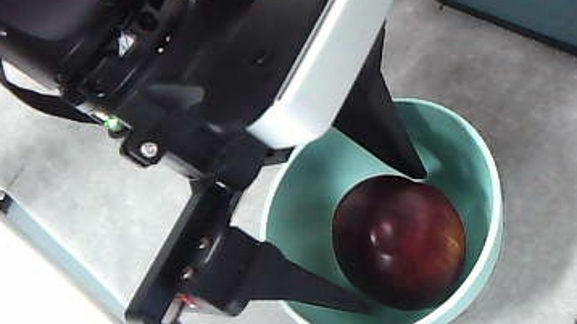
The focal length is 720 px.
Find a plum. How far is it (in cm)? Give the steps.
Pixel: (400, 245)
Edge pixels: (332, 242), (464, 242)
Size in pixels = 464 - 332 = 132 px
Actual size ≈ 6.0 cm
Depth = focal length * actual size / size in pixels = 720 * 6.0 / 132 = 32.7 cm
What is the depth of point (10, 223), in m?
0.513
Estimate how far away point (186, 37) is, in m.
0.231
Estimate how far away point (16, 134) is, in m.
0.546
